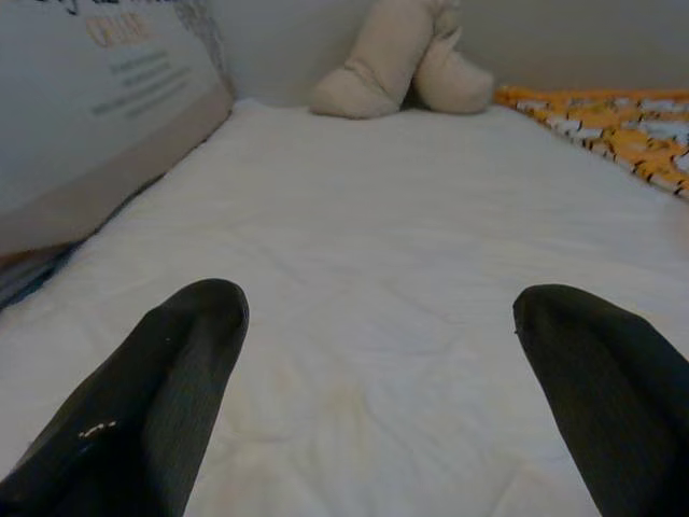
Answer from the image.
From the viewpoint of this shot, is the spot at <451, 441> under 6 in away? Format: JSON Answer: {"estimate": false}
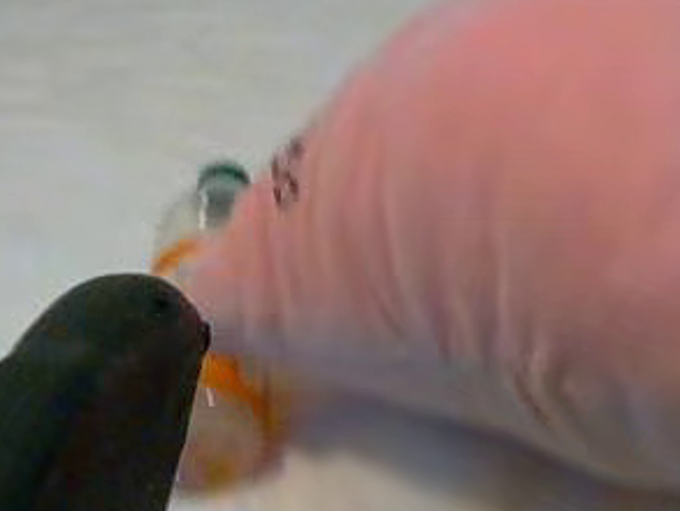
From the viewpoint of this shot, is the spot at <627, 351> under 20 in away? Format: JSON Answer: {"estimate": true}
